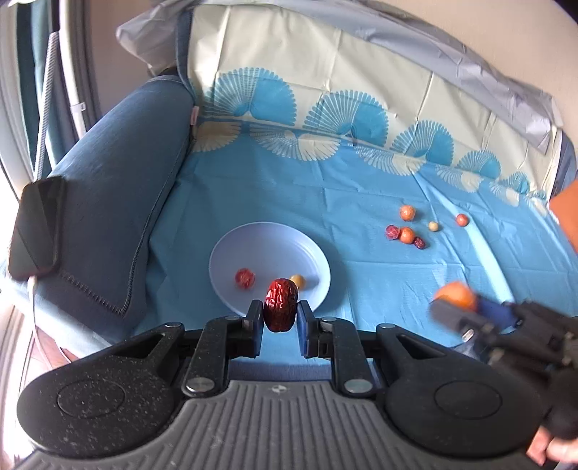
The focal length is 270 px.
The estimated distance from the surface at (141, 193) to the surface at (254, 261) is 22.4 cm.
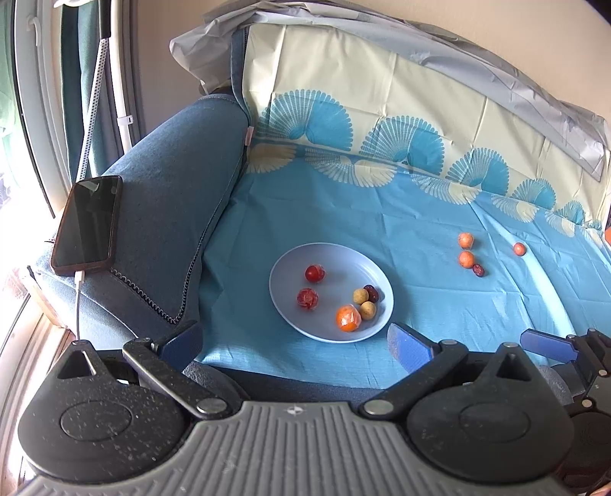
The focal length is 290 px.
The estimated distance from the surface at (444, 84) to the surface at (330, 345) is 74.9 cm.
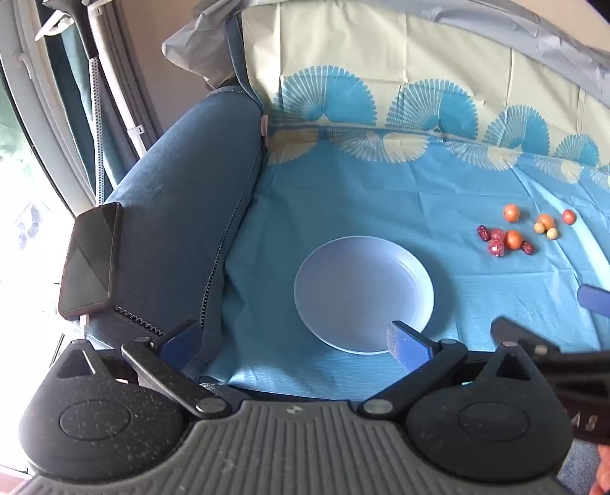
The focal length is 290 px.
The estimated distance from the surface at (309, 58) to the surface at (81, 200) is 95.4 cm.
